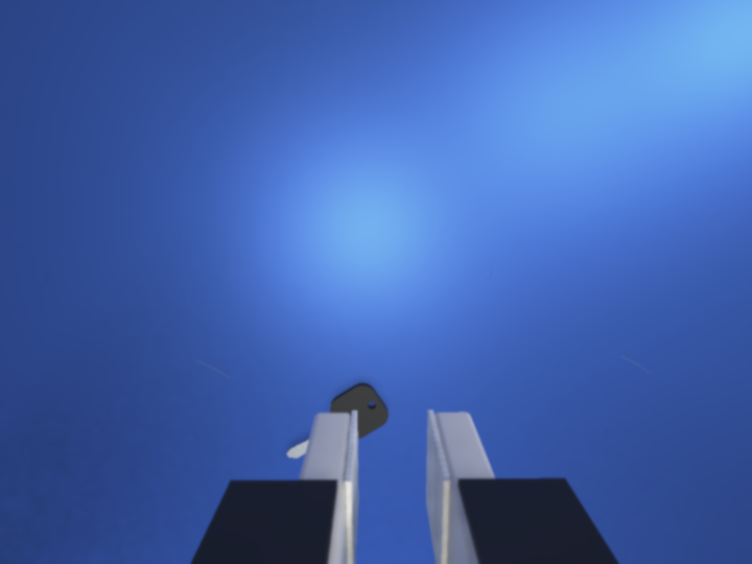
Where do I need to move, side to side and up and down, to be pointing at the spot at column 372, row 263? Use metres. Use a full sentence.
The planar move that aligns the end effector with the spot at column 372, row 263 is 0.005 m left and 0.026 m up.
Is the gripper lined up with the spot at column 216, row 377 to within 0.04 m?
No
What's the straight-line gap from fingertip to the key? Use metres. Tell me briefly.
Straight-line range from the fingertips to the key: 0.112 m.
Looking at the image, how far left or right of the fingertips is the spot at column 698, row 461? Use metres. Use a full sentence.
Relative to the jaws, the side-to-side position of the spot at column 698, row 461 is 0.155 m right.
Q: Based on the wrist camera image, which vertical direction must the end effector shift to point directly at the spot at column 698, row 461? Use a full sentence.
Seen from the hand camera, aiming at the spot at column 698, row 461 calls for a shift down.
